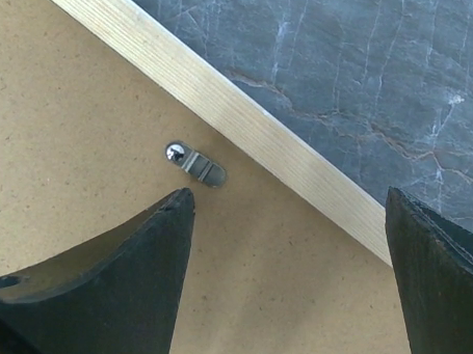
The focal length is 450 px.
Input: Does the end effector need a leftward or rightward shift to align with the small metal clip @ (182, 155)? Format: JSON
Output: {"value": "left"}
